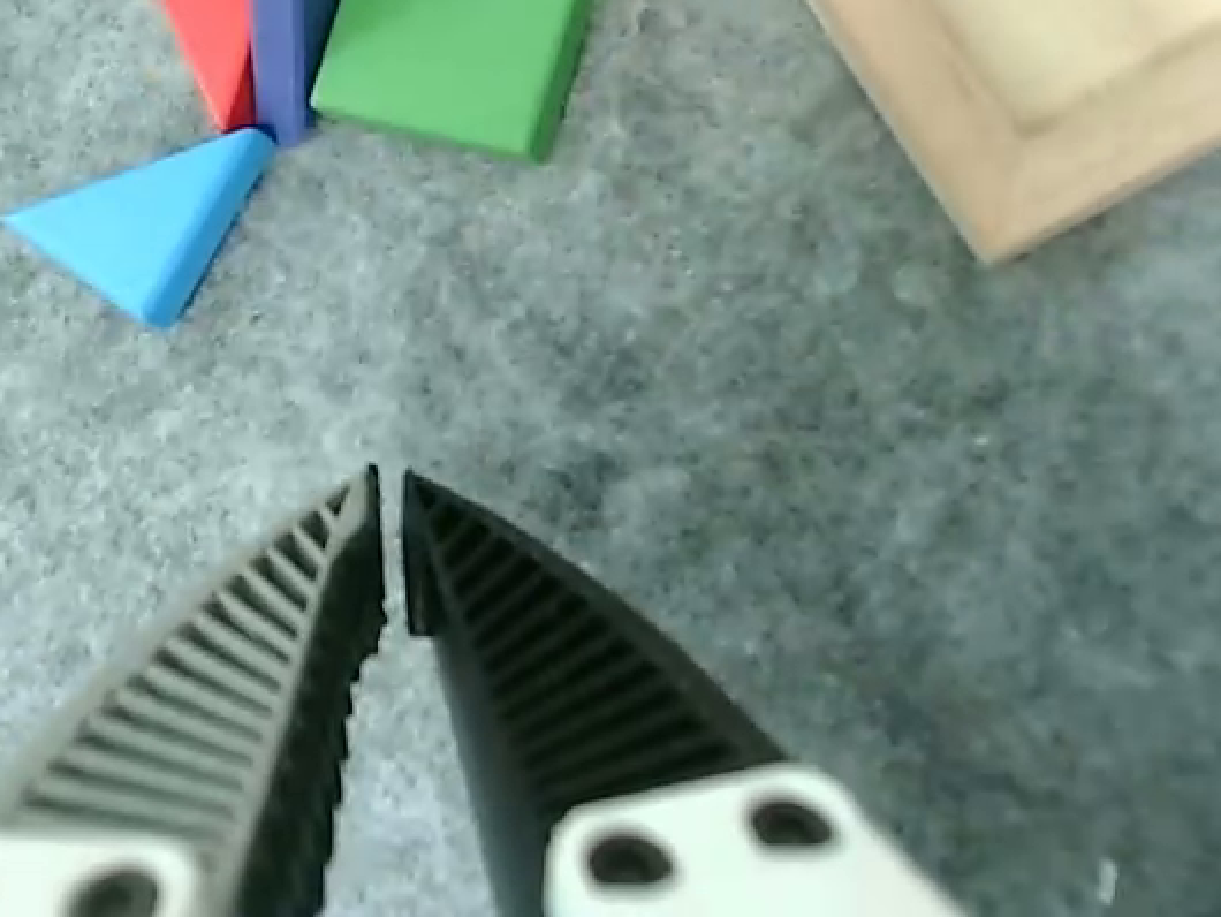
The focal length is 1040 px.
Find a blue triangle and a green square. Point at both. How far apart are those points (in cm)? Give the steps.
Blue triangle: pixel (143, 231), depth ~ 16.4 cm
Green square: pixel (466, 1), depth ~ 14.8 cm
Difference in the image plane ~ 6.0 cm
Depth difference = 16.4 - 14.8 = 1.6 cm
Distance = sqrt(difference in the image plane**2 + depth difference**2) = sqrt(6.0**2 + 1.6**2) = 6.2 cm
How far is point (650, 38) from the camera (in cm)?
15.0
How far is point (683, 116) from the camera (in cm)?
14.7
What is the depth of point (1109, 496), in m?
0.125
